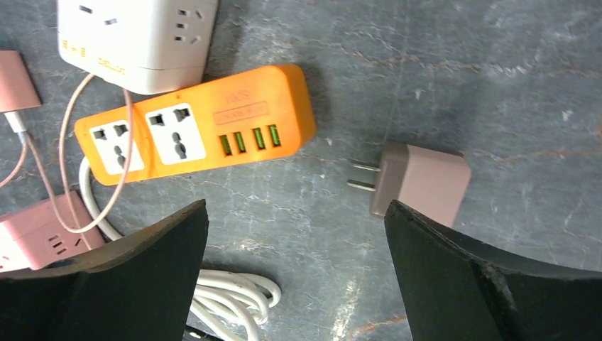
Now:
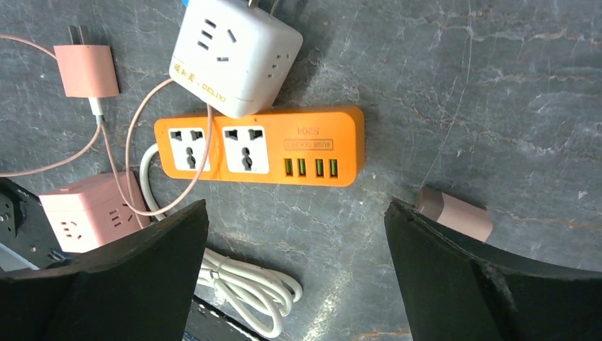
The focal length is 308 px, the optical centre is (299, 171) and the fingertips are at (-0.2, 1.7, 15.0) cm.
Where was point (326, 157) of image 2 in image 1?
[264, 124]
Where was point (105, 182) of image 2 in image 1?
[37, 206]
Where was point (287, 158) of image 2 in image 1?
[221, 134]
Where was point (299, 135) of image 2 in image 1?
[229, 104]
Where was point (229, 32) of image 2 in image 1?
out of view
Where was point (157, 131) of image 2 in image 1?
[78, 133]
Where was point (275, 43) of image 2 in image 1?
out of view
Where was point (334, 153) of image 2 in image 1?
[271, 117]
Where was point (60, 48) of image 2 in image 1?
out of view
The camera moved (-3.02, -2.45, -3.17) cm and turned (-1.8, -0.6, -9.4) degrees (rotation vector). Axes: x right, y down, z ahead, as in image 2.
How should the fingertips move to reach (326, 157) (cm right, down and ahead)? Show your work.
Same point in image 1: (264, 124)
Lens distortion: small
Without the rotation = (264, 124) rotated by (1.8, 0.6, 9.4) degrees = (276, 109)
Shift in x = 276 - 326 = -50 px
Pixels from centre = 276 - 299 = -23 px
Depth = (focal length * move right - pixels from centre * move ahead) / shift = (308 * (-3.02) - (-23) * (-3.17)) / (-50) = (-930.16 - 72.91) / (-50) = -1003.07 / (-50) = 20.1 cm
Right of the camera = (x - centre x) * depth / focal length = (326 - 299) * 20.1 / 308 = 1.8 cm
Down from the camera = (y - centre y) * depth / focal length = (157 - 171) * 20.1 / 308 = -0.9 cm
From the fingertips = (right, down, depth) - fingertips = (1.8, -0.9, 20.1) - (-0.2, 1.7, 15.0) = (2.0, -2.6, 5.1) cm
Between the fingers? no
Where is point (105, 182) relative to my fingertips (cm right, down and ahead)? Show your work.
Same point in image 1: (37, 206)
Lens distortion: small
Without the rotation = (37, 206) rotated by (1.8, 0.6, 9.4) degrees = (41, 153)
Shift in x = 41 - 105 = -64 px
Pixels from centre = 41 - 299 = -258 px
Depth = (focal length * move right - pixels from centre * move ahead) / shift = (308 * (-3.02) - (-258) * (-3.17)) / (-64) = (-930.16 - 817.86) / (-64) = -1748.02 / (-64) = 27.3 cm
Right of the camera ≈ -17.4 cm
Down from the camera ≈ 1.0 cm
From the fingertips = (right, down, depth) - fingertips = (-17.4, 1.0, 27.3) - (-0.2, 1.7, 15.0) = (-17.2, -0.7, 12.3) cm
Between the fingers? no
